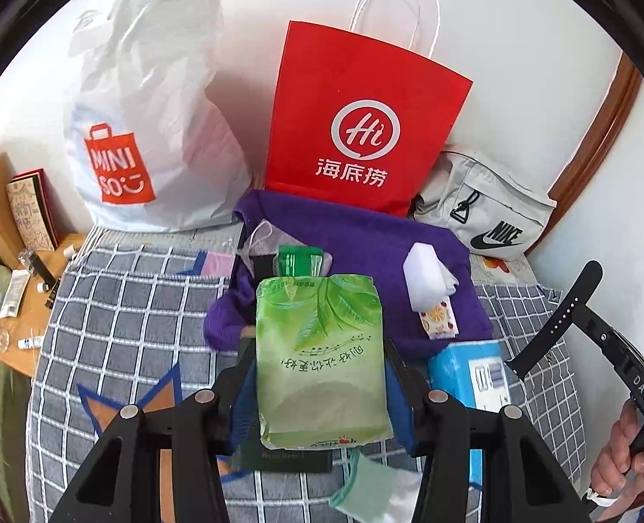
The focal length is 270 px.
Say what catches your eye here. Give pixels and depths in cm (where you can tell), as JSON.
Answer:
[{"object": "wooden bedside table", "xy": [27, 298]}, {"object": "purple towel", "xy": [368, 246], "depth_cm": 38.7}, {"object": "small green packet", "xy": [301, 259], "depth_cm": 32.4}, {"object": "light green tissue pack", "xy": [321, 324], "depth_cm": 10.4}, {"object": "checked bedspread", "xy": [131, 315], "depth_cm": 24.0}, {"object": "white foam block", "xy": [424, 272], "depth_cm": 31.6}]

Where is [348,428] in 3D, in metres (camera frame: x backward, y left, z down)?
(-0.086, -0.010, 0.063)

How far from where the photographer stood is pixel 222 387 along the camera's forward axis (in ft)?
0.255

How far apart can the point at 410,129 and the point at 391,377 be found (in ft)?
0.993

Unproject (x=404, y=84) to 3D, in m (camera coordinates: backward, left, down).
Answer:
(-0.244, -0.094, -0.205)

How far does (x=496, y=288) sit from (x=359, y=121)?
379 mm

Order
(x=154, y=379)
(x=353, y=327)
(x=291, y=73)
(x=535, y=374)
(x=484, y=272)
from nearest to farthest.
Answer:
(x=353, y=327)
(x=154, y=379)
(x=291, y=73)
(x=535, y=374)
(x=484, y=272)

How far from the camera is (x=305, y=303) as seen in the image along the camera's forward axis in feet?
0.354

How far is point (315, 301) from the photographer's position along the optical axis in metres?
0.109

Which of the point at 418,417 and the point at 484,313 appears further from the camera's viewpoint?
the point at 484,313

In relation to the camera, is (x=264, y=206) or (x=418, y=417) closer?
(x=418, y=417)

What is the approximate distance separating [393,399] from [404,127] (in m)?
0.309

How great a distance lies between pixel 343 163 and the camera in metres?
0.333

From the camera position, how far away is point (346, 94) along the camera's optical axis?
25.6 cm

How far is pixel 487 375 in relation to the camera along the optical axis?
23.5cm

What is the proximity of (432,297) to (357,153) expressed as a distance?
0.205 metres

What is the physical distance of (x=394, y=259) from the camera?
381 millimetres

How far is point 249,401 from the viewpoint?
8.4 cm
